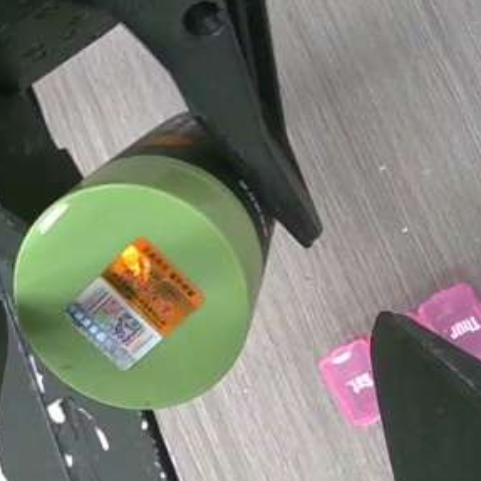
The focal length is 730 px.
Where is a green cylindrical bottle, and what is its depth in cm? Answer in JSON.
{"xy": [141, 262], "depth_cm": 14.5}
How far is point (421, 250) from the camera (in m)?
0.38
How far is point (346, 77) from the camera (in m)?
0.39
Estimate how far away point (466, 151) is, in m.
0.37
